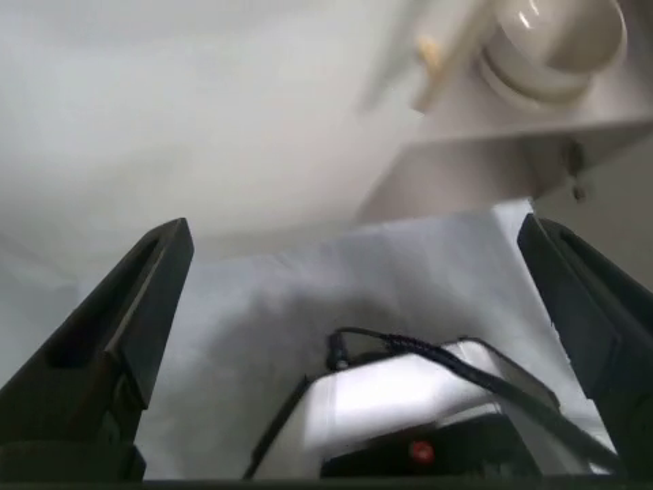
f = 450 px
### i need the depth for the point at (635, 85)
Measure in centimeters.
Roughly 49.7 cm.

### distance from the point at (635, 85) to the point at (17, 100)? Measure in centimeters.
Roughly 58.9 cm.

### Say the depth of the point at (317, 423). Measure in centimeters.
Roughly 53.5 cm.

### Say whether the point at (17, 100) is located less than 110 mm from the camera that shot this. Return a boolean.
False

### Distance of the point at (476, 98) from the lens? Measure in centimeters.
Roughly 45.9 cm.

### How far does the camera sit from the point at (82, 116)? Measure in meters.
Roughly 0.222 m.

